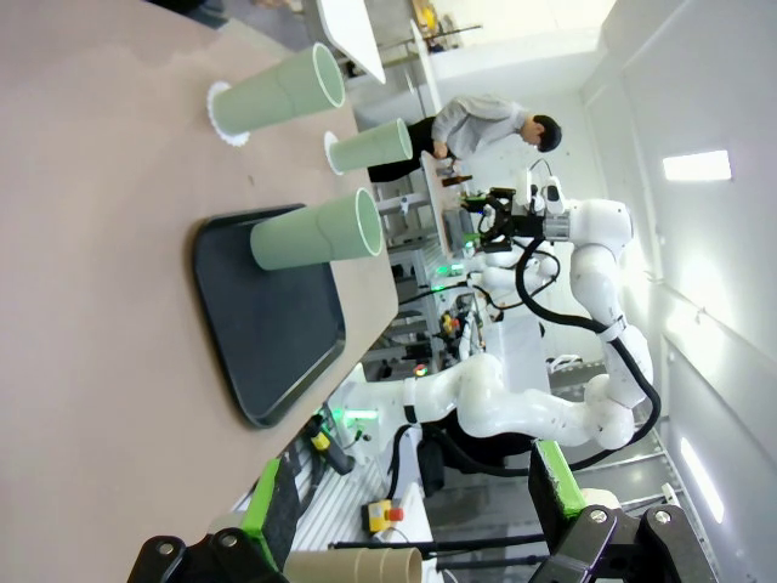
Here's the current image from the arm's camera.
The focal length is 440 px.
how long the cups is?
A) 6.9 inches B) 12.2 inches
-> A
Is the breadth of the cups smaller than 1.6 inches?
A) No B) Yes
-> A
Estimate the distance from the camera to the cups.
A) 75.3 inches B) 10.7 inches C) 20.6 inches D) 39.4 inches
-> C
